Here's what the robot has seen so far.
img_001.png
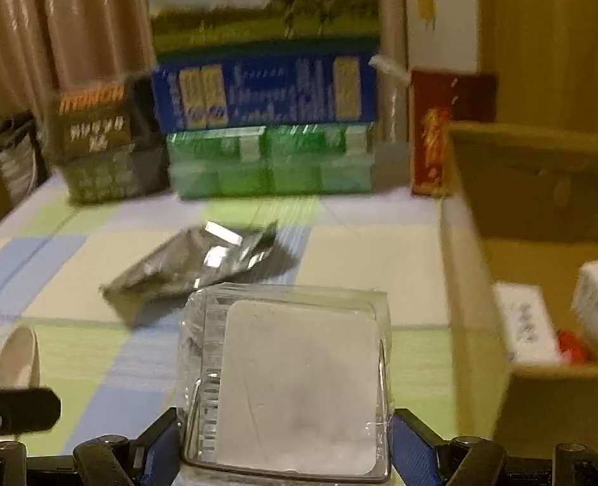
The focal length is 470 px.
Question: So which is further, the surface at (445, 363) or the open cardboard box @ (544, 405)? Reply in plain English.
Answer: The surface at (445, 363) is farther.

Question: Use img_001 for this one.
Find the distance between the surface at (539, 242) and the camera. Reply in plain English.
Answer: Its depth is about 47.1 cm.

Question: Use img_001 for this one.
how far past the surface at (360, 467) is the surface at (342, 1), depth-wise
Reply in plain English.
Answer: About 35.4 cm further away.

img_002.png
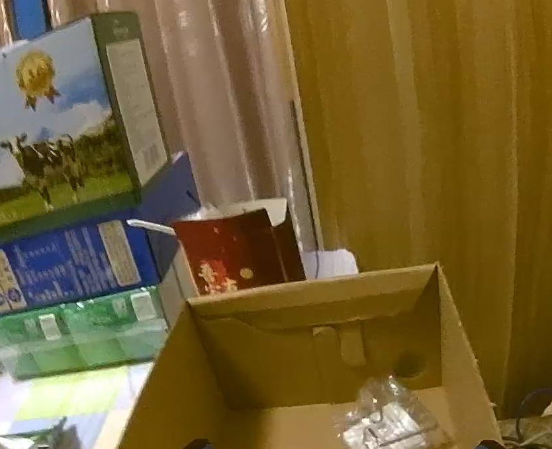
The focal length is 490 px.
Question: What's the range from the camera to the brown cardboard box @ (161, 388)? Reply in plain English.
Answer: That's 32.6 cm.

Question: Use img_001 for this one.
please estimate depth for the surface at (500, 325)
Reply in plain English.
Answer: Close to 18.8 cm.

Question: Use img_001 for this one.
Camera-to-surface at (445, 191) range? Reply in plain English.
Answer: The surface at (445, 191) sits about 41.4 cm away.

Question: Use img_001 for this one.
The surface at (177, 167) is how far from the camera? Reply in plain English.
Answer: 60.3 cm.

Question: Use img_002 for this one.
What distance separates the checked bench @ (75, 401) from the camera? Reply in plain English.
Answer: 51.5 cm or so.

